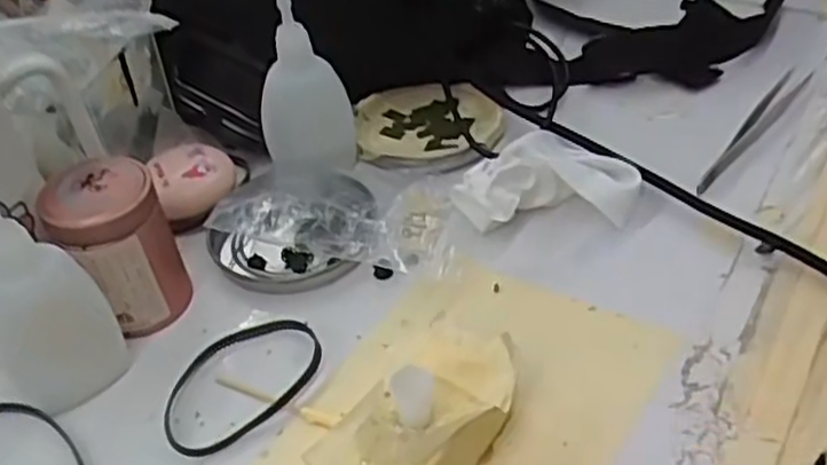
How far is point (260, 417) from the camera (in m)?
0.329
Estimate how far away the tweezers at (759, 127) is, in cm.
42.5
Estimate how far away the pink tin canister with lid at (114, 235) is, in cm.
35.0
